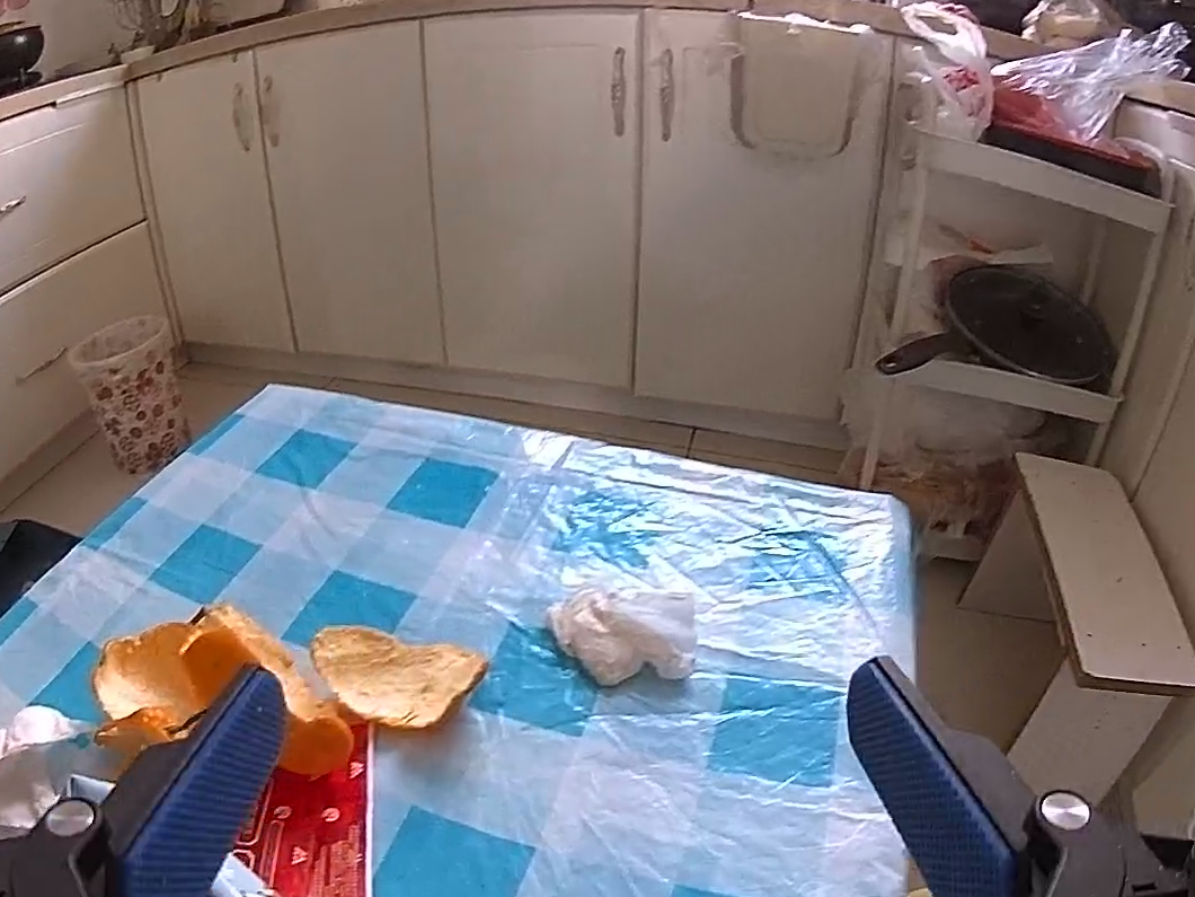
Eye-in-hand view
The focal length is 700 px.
- To push the wad @ (x=623, y=630) away from the stool @ (x=1108, y=579), should I put my hand on the right or left side of the wad @ (x=623, y=630), as seen from the camera?
- Right.
- If a crop box centered on the stool @ (x=1108, y=579) were slid until it was centered on the peels @ (x=387, y=675), would it slide right or left?
- Left.
- For someone being photographed and looking back at this camera, is the red flat wrapper @ (x=319, y=827) on their left or right?
- Right.
- To centre the white shelf rack @ (x=1023, y=387) by extending the frame, which side should I extend, left or right?
- Right.
- Would 'it's to the left of the wad @ (x=623, y=630)' be a correct hint for locating the peels @ (x=387, y=675) in this photo?
- Yes.
